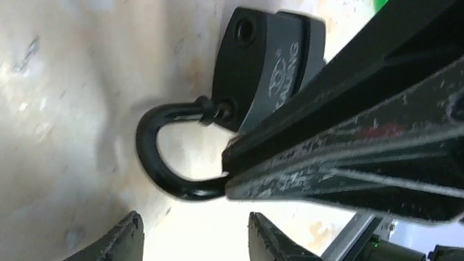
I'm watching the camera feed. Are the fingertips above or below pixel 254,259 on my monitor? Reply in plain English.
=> In the image, the fingertips are above pixel 254,259.
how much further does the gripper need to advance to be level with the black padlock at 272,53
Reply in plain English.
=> 2.1 inches forward.
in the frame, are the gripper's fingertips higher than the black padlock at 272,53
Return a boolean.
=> False.
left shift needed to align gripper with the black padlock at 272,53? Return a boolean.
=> False
